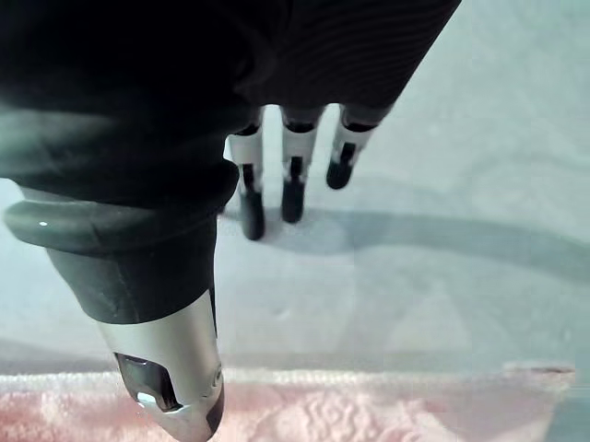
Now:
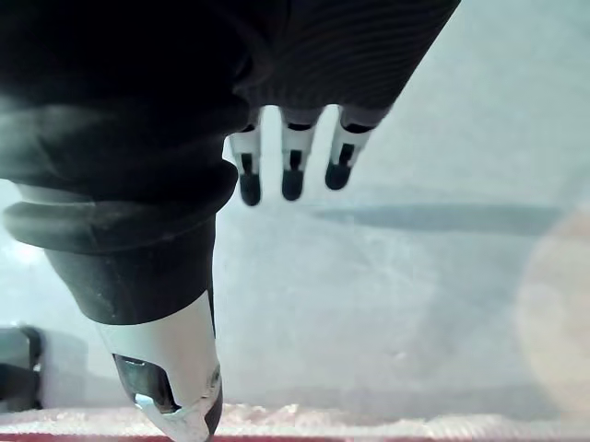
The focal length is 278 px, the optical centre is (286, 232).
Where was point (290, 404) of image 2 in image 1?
hidden
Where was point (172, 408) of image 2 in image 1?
on the gripper
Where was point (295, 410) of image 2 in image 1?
hidden
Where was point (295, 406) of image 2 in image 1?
hidden
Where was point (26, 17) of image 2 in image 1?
on the gripper
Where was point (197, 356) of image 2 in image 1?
on the gripper
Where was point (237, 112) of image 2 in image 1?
on the gripper
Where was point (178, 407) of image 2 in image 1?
on the gripper
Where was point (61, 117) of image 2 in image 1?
on the gripper
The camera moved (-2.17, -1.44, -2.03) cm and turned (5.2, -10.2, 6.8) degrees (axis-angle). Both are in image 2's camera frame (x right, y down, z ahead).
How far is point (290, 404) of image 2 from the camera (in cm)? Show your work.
Match in image 1: hidden, so can't triangulate
Estimated depth ≈ 17.1 cm
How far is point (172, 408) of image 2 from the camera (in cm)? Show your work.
Match in image 1: it moves with the camera, so can't triangulate
Estimated depth ≈ 8.4 cm
